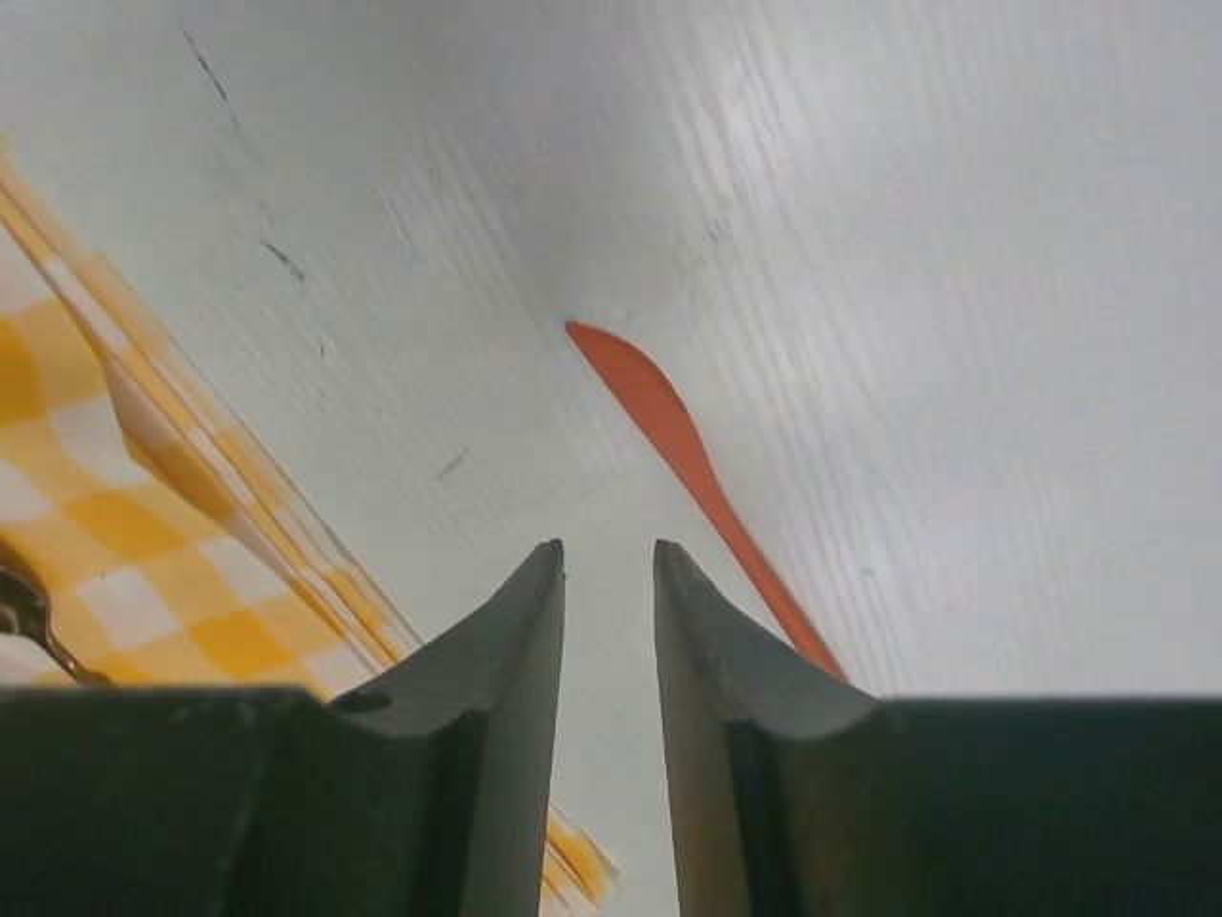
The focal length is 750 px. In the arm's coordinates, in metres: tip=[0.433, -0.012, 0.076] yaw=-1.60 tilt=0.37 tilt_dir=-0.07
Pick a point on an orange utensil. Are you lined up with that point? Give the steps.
Orange utensil: pixel (631, 373)
Going straight down, the gripper lands at: (605, 420)
Offset right in the picture: about 0.007 m
Offset up in the picture: about 0.013 m
Picture right, in the arm's axes = (cos(yaw), sin(yaw)) = (cos(-1.60), sin(-1.60)) = (-0.029, -1.000)
Picture up, in the arm's axes = (-sin(yaw), cos(yaw)) = (1.000, -0.029)
Move = offset right * picture right + offset up * picture up = 0.007 * (-0.029, -1.000) + 0.013 * (1.000, -0.029) = (0.013, -0.007) m
Goal = tip + move = (0.433, -0.012) + (0.013, -0.007) = (0.446, -0.019) m
Length of the move = sqrt(0.013^2 + (-0.007)^2) = 0.015 m
Lined up (within 0.02 m)? 0.015 < 0.02, so yes
